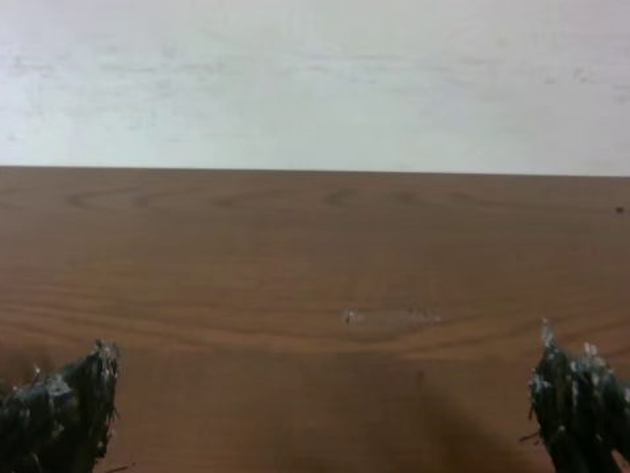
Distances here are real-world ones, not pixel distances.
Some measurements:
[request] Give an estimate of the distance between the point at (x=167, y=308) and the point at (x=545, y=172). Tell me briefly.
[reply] It comes to 54.0 cm.
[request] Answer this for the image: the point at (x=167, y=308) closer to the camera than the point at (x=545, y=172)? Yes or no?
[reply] yes
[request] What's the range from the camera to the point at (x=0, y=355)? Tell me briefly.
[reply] It's 31.7 cm away.
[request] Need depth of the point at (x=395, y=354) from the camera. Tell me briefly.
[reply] That's 32.2 cm.
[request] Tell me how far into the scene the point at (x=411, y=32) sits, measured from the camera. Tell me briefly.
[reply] 52.3 cm, roughly.
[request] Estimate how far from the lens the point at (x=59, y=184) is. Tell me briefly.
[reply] Around 57.7 cm.
